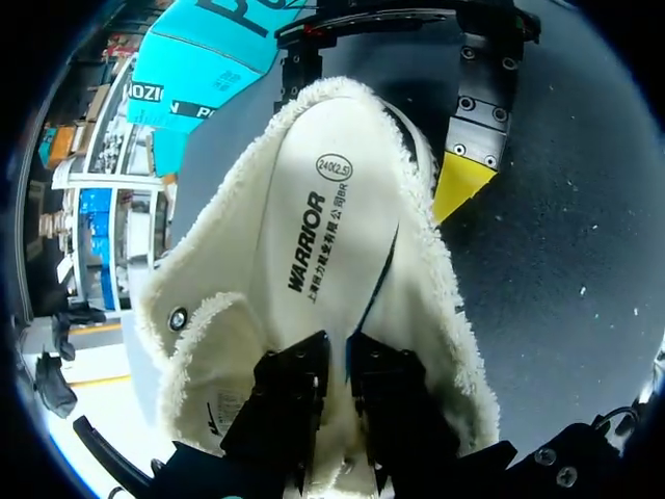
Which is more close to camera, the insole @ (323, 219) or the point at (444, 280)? That's the point at (444, 280).
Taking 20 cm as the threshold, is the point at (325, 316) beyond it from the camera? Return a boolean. False
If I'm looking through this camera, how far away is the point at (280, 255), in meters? Roughly 0.107 m from the viewpoint.
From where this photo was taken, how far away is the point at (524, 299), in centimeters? Around 6.9 cm.
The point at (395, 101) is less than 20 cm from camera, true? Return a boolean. True
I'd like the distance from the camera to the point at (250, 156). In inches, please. Depth: 3.5 in.
